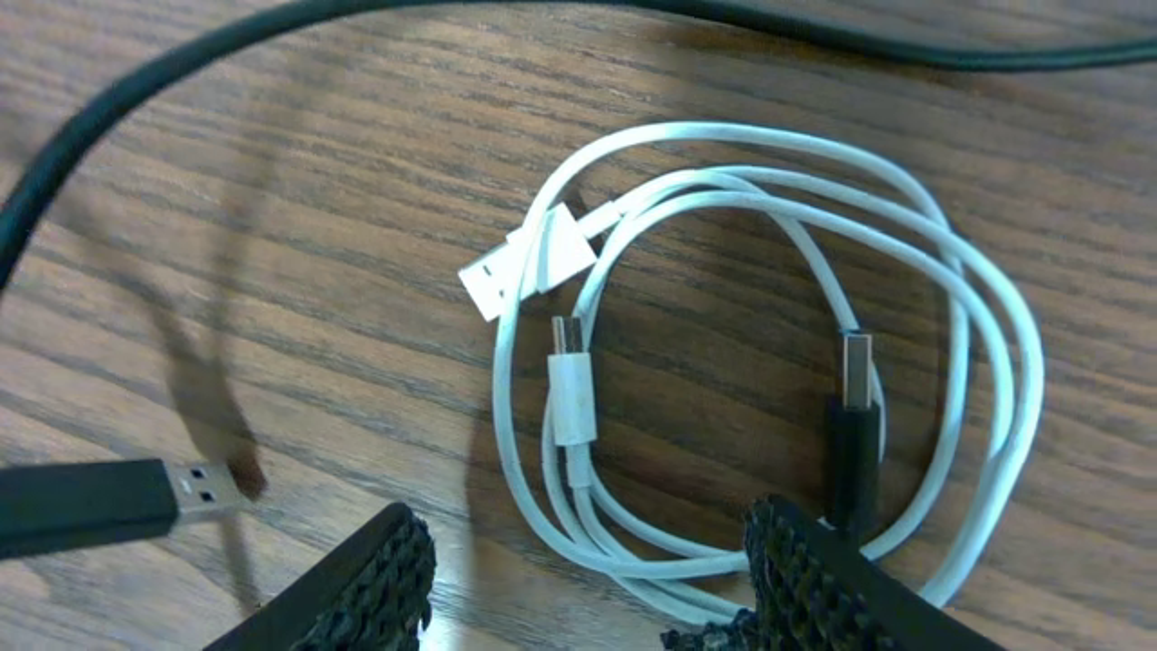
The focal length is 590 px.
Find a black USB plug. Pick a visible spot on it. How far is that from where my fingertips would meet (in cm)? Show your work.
Where the fingertips would meet: at (577, 533), depth ≈ 9.5 cm
Black USB plug: at (75, 505), depth ≈ 8.4 cm
Ahead = object depth − fingertip depth = 8.4 − 9.5 = -1.1 cm
Right of the fingertips ≈ -7.3 cm
Down from the fingertips ≈ -0.8 cm
Distance = √(ahead² + right² + down²) = √((-1.1)² + (-7.3)² + (-0.8)²) = 7.4 cm
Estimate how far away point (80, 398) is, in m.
0.12
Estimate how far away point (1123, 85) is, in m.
0.12
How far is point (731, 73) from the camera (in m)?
0.12
